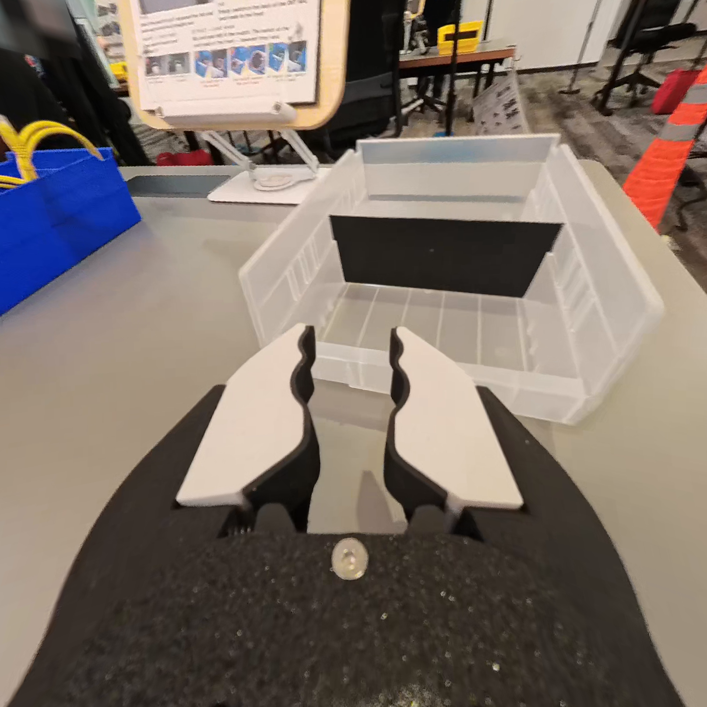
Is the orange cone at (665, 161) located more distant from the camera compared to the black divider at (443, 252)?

Yes.

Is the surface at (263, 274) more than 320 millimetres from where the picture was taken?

No.

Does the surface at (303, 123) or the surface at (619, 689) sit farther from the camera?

surface at (303, 123)

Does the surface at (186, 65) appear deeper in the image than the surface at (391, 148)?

Yes.

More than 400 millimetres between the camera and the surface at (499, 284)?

No.

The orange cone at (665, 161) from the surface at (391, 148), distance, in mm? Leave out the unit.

1667

